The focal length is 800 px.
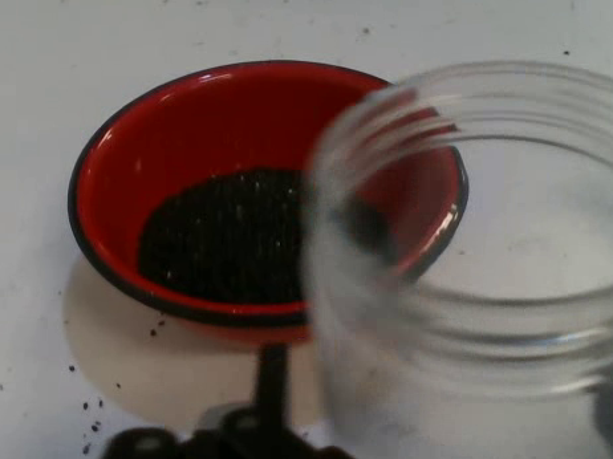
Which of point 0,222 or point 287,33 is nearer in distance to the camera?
point 0,222

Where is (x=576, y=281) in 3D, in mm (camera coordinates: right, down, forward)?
(114, 22, 342)

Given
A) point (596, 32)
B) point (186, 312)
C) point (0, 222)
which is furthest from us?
point (596, 32)

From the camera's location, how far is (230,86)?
36.9cm

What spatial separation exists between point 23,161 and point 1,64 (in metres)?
0.10

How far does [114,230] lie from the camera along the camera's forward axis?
328 mm

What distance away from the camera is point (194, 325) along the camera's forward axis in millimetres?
279

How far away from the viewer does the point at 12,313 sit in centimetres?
35.1

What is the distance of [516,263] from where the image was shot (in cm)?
34.8

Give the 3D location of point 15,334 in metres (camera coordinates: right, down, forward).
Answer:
(-0.124, 0.045, 0.342)

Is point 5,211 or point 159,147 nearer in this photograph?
point 159,147

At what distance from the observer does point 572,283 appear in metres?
0.34

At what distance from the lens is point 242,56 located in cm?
48.9

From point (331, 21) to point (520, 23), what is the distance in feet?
0.38

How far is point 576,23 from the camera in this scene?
1.634 feet

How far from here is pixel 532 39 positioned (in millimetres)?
488

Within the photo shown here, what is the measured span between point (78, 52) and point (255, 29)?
110 millimetres

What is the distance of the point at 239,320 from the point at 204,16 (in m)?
0.31

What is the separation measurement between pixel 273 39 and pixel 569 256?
0.24 m

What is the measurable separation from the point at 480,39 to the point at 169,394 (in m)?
0.30

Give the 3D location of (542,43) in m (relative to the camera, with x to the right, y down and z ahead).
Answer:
(0.140, -0.111, 0.484)

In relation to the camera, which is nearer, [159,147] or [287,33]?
[159,147]

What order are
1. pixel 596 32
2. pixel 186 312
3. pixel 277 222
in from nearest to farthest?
pixel 186 312 < pixel 277 222 < pixel 596 32
